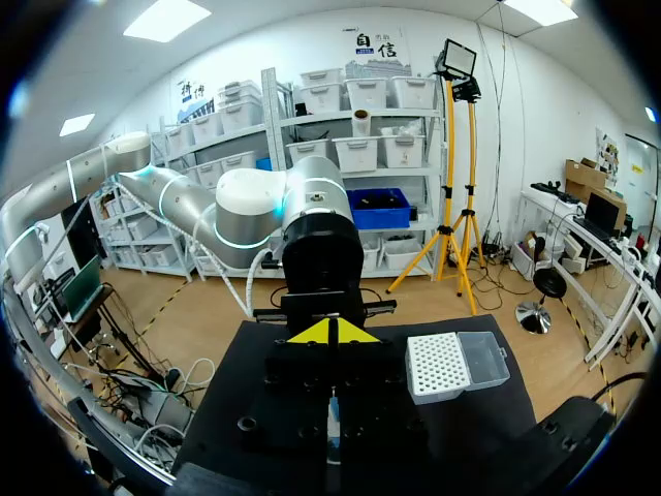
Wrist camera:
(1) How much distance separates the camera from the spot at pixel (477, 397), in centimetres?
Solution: approx. 27.0 centimetres
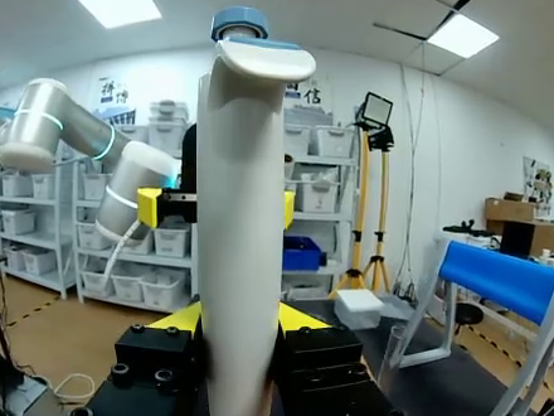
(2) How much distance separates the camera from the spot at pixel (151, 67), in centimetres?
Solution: approx. 231.7 centimetres
